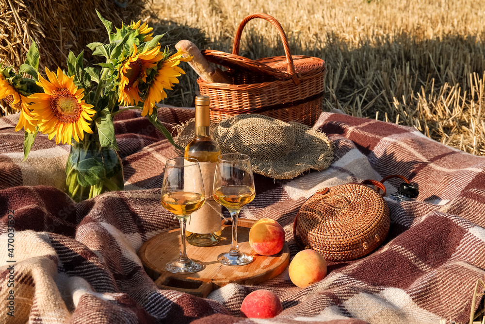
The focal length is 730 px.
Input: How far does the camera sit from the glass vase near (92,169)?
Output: 1.56 m
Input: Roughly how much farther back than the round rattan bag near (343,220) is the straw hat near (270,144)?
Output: 0.27 m
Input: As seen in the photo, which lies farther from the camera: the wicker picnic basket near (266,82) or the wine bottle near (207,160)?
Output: The wicker picnic basket
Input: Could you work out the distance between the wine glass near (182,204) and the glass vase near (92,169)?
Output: 0.33 m
